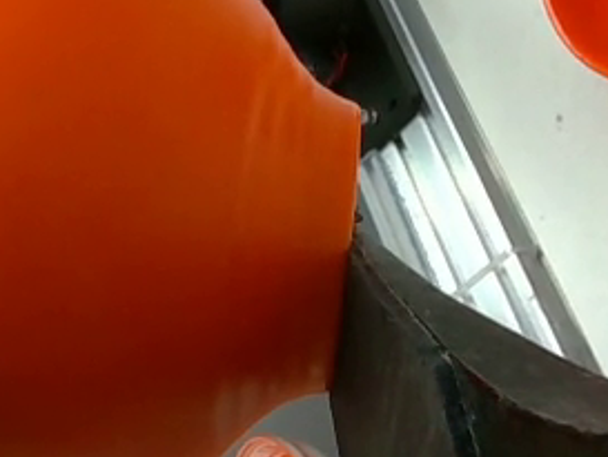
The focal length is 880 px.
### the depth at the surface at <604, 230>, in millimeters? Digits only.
441

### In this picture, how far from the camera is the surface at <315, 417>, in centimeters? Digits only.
63.0

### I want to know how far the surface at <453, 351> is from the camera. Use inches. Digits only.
3.6

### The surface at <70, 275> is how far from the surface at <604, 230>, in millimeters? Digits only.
379

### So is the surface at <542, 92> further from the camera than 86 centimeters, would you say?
No

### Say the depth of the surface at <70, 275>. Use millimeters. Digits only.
101

